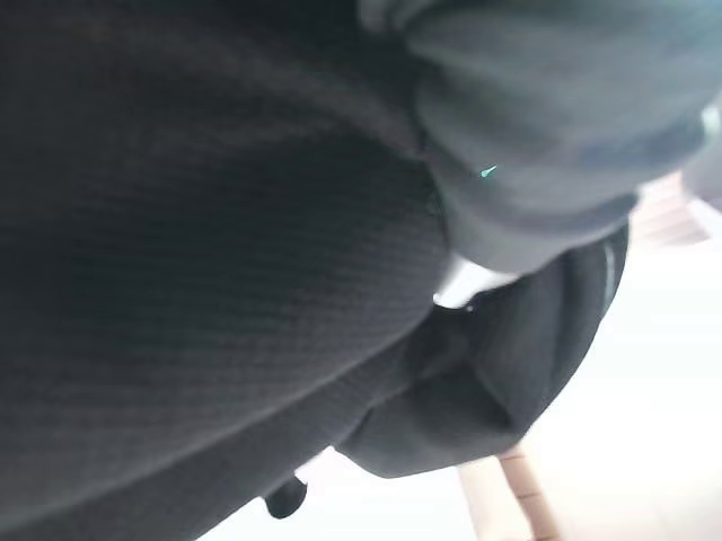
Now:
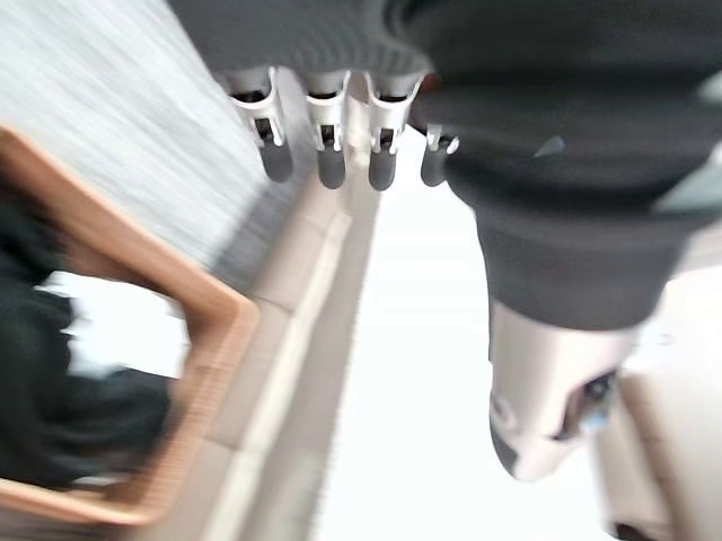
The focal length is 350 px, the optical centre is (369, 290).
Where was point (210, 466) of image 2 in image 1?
out of view
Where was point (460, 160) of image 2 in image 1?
on the gripper
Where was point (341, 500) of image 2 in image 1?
out of view
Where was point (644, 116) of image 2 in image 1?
moved
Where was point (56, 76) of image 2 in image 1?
out of view
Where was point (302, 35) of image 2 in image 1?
moved
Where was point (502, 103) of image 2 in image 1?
on the gripper
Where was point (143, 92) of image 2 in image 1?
out of view
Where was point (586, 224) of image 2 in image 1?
moved
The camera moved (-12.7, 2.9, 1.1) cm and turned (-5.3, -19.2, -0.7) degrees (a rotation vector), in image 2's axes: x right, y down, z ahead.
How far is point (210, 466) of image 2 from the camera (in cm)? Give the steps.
Match in image 1: out of view, so can't triangulate
Depth by eye: about 46.5 cm
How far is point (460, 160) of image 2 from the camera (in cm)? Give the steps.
Match in image 1: it moves with the camera, so can't triangulate
Depth by eye: about 7.5 cm
